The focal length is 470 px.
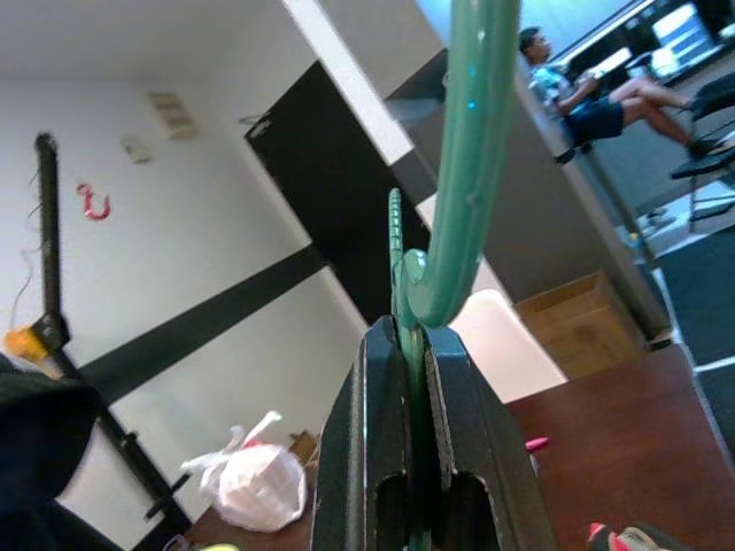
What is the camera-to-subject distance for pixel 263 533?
822 mm

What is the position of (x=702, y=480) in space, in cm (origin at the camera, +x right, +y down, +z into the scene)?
(29.7, 18.8, 41.0)

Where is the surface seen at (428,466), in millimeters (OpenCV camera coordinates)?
(10, 32, 74)

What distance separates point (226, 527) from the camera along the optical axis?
3.078 feet

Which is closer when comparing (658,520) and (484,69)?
(484,69)

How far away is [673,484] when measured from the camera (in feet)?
1.388

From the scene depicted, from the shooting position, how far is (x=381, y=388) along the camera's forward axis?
2.99 inches

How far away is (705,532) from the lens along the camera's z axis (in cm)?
36.9

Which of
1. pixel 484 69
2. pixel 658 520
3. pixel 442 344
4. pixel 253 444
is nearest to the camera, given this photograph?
pixel 484 69

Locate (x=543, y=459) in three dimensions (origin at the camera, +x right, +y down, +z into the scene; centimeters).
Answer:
(21.4, 23.2, 55.9)

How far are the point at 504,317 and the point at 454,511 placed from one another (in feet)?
3.833

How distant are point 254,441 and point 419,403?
93.0cm

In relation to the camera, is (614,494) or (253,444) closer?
(614,494)

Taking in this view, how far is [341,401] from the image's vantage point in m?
0.080

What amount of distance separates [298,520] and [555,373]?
652mm

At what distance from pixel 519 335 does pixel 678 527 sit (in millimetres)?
767

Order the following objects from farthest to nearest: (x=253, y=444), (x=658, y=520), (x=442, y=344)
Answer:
(x=253, y=444), (x=658, y=520), (x=442, y=344)

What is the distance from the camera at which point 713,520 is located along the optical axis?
14.71 inches

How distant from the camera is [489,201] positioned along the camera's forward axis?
5.9cm

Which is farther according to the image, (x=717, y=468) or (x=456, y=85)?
(x=717, y=468)

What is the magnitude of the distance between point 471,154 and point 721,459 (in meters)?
0.508

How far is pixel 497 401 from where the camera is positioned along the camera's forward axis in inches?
3.00

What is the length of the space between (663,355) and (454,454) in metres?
0.656
